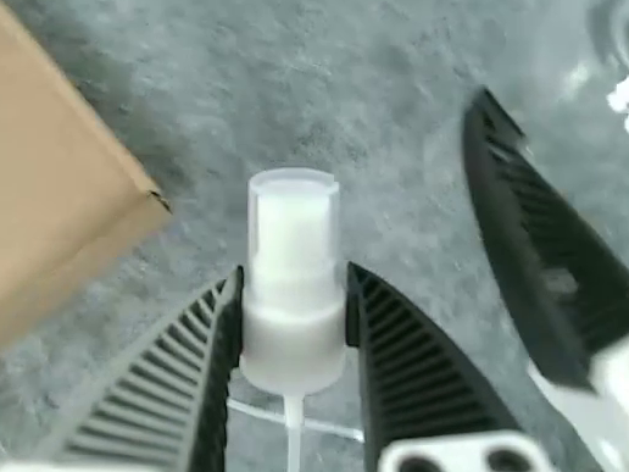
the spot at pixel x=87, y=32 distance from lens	25 centimeters.
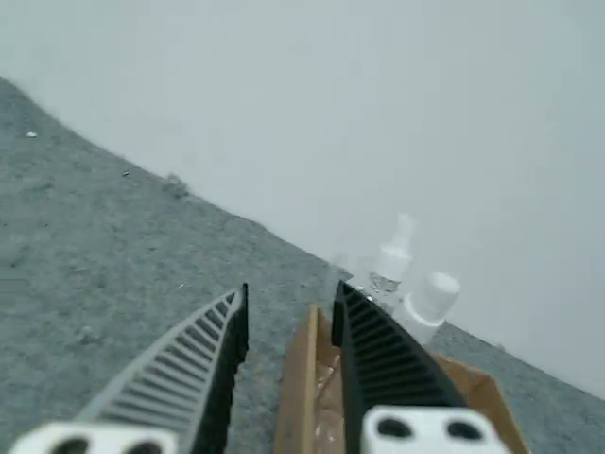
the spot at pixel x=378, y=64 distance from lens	44 centimeters.
